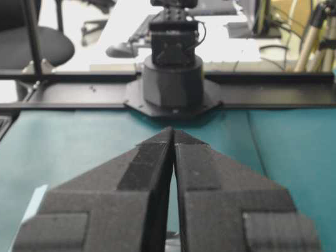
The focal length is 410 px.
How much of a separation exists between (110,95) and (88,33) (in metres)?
2.347

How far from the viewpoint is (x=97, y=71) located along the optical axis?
0.896 meters

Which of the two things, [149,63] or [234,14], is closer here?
[149,63]

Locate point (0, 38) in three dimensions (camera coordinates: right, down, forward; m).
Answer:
(-0.753, -0.398, 1.851)

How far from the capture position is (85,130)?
700 mm

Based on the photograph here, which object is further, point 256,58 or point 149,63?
point 256,58

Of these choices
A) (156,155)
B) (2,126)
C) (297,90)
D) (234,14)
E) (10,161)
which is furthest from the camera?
(234,14)

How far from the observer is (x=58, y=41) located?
1678mm

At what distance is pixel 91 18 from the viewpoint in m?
3.144

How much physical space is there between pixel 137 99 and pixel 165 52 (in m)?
0.124

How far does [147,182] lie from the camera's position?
10.0cm

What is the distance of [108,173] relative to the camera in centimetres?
10.3

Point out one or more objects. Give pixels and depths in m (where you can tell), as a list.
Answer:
- tripod (328, 26)
- office chair (18, 39): 1.835 m

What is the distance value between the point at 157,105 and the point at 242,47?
0.517 metres

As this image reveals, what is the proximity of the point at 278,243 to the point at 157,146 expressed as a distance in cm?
5.9

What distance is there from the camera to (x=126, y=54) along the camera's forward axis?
42.02 inches

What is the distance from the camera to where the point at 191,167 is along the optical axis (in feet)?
0.348

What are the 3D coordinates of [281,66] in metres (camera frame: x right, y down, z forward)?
(0.304, -0.161, 1.084)
